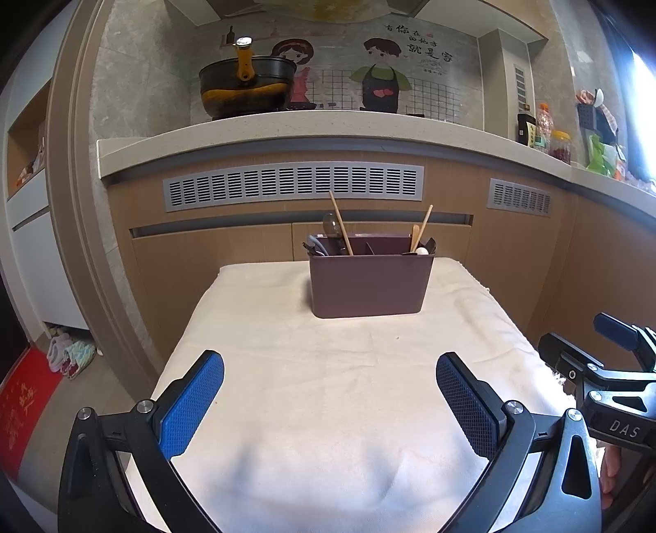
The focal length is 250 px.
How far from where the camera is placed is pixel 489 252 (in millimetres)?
571

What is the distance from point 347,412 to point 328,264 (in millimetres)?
184

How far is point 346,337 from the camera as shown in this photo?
0.336 meters

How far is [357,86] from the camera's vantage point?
805 mm

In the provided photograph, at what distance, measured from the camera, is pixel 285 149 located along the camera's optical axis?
0.444 metres

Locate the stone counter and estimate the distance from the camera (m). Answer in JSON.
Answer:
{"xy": [308, 127], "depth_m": 0.407}

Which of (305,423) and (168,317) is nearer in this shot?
(305,423)

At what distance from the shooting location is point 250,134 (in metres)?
0.404

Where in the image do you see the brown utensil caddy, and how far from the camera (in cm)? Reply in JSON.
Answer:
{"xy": [369, 282], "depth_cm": 34.6}

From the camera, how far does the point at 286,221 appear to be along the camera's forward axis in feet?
1.710

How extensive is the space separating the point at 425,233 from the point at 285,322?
375 millimetres

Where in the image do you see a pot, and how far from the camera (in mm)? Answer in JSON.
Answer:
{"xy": [245, 88], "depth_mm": 490}

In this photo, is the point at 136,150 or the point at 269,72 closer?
the point at 136,150

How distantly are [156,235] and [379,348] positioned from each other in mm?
554

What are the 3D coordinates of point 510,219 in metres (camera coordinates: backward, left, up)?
(-0.530, -0.481, 0.153)

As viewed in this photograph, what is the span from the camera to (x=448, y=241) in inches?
21.69

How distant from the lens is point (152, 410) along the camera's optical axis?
63 millimetres

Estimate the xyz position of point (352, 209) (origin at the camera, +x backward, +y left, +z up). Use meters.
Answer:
(-0.508, -0.049, 0.141)

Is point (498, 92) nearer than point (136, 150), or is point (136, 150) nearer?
point (136, 150)

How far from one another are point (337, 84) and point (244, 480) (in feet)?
3.781
